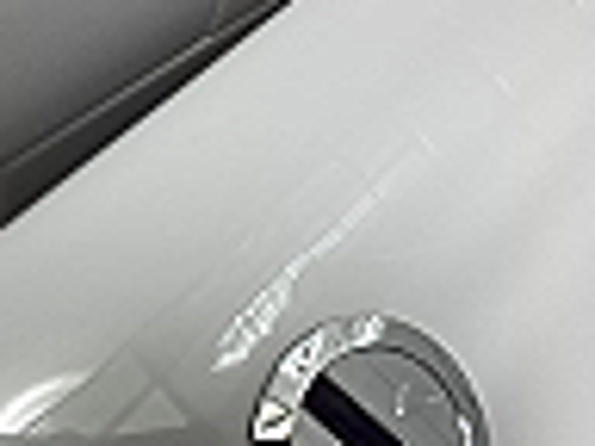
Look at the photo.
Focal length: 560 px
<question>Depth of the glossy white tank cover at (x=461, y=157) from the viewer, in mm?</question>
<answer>Depth: 159 millimetres.</answer>
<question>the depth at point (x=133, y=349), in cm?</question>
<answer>11 centimetres, roughly.</answer>
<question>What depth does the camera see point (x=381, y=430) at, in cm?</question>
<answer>It's 12 centimetres away.</answer>
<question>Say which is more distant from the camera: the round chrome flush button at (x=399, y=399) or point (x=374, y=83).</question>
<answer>Farther: point (x=374, y=83)</answer>
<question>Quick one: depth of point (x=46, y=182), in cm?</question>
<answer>Depth: 16 centimetres.</answer>
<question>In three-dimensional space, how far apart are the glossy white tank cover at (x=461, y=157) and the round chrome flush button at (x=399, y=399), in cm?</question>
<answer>It's about 7 centimetres.</answer>
